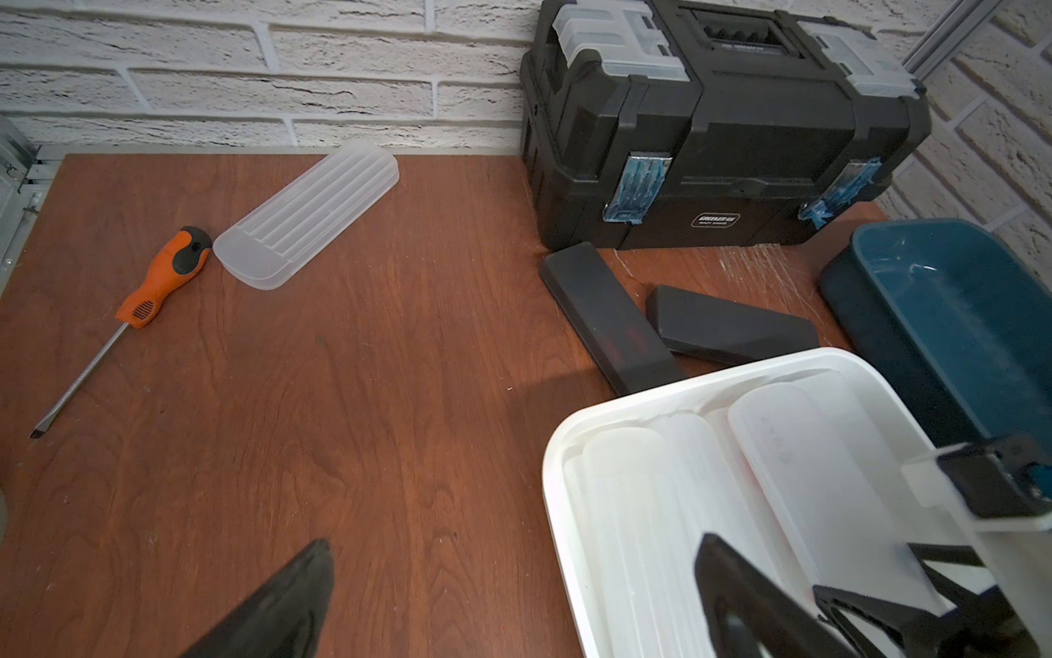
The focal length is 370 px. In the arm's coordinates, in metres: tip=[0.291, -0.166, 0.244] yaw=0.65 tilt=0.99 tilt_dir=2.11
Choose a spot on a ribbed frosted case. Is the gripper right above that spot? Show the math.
Ribbed frosted case: at (307, 217)
Where the gripper would land: (472, 558)
Offset right in the image ≈ -0.200 m
Offset up in the image ≈ 0.312 m
Image right, in the arm's axes = (cos(yaw), sin(yaw)) = (cos(0.65), sin(0.65)) = (0.796, 0.605)
Image up, in the arm's axes = (-sin(yaw), cos(yaw)) = (-0.605, 0.796)
Move = offset right × image right + offset up × image up = -0.200 × (0.796, 0.605) + 0.312 × (-0.605, 0.796) = (-0.348, 0.127) m
Goal = tip + move = (0.291, -0.166) + (-0.348, 0.127) = (-0.057, -0.039) m
Length of the move = √((-0.348)² + 0.127²) = 0.370 m
Lined up (within 0.02 m)? 0.370 ≥ 0.02, so no
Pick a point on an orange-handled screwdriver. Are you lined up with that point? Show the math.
Orange-handled screwdriver: at (159, 278)
Where the gripper would land: (472, 558)
Offset right in the image ≈ -0.302 m
Offset up in the image ≈ 0.214 m
Image right, in the arm's axes = (cos(yaw), sin(yaw)) = (cos(0.65), sin(0.65)) = (0.796, 0.605)
Image up, in the arm's axes = (-sin(yaw), cos(yaw)) = (-0.605, 0.796)
Move = offset right × image right + offset up × image up = -0.302 × (0.796, 0.605) + 0.214 × (-0.605, 0.796) = (-0.370, -0.012) m
Goal = tip + move = (0.291, -0.166) + (-0.370, -0.012) = (-0.079, -0.178) m
Length of the move = √((-0.370)² + (-0.012)²) = 0.370 m
Lined up (within 0.02 m)? 0.370 ≥ 0.02, so no
